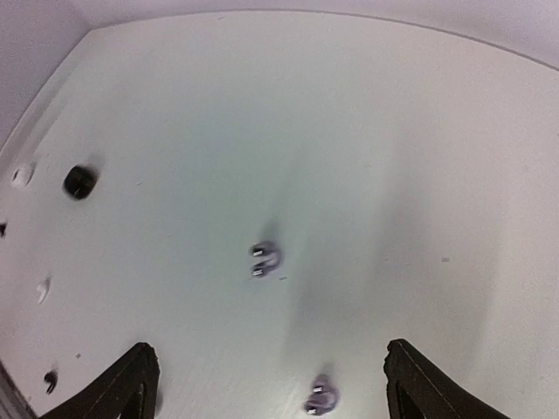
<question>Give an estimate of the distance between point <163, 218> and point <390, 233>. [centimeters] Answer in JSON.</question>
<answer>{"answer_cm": 22.8}</answer>
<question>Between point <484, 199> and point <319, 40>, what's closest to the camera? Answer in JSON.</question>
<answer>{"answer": "point <484, 199>"}</answer>
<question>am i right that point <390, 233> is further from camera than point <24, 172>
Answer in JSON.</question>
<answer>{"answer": false}</answer>
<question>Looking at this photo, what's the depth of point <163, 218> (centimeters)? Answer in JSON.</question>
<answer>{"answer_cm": 30.8}</answer>
